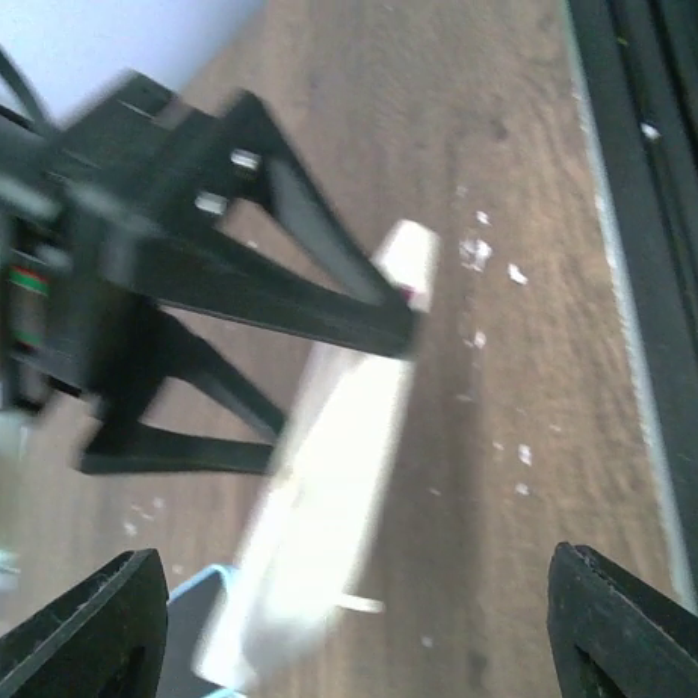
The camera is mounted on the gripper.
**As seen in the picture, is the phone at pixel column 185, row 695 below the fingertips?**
yes

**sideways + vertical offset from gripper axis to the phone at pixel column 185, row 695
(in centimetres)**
left by 10.6, then down by 26.9

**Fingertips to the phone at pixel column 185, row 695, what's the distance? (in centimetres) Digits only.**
33.8

